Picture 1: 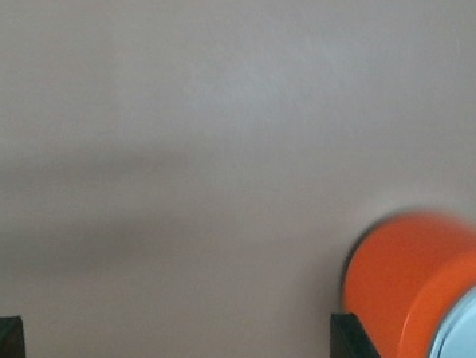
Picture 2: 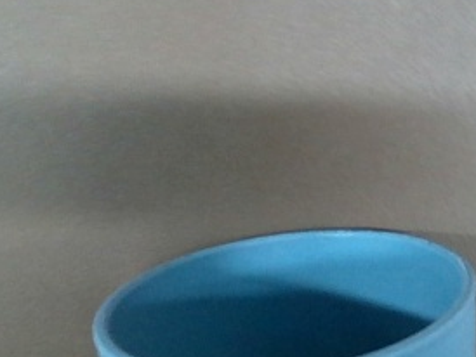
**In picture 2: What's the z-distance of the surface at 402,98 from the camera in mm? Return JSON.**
{"value_mm": 159}

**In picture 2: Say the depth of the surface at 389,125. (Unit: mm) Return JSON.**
{"value_mm": 161}

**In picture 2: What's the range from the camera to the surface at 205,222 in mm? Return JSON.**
{"value_mm": 174}

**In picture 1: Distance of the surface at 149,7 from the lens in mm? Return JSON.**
{"value_mm": 553}

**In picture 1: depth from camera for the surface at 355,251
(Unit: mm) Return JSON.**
{"value_mm": 603}

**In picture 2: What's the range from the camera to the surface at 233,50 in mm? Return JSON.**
{"value_mm": 168}

